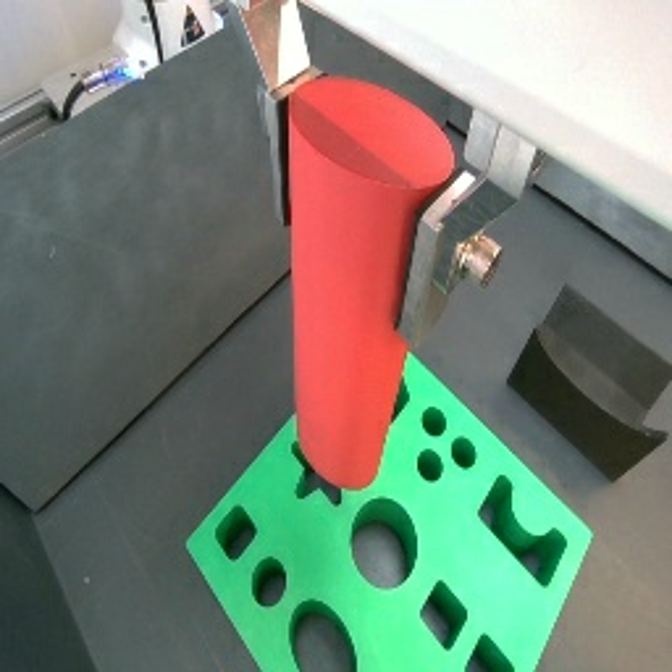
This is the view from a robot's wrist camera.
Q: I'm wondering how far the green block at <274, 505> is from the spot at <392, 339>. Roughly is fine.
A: about 22 centimeters
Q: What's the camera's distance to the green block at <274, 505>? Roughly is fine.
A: about 33 centimeters
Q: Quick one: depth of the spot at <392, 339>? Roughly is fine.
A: about 15 centimeters
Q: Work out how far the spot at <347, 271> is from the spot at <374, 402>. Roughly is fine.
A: about 6 centimeters
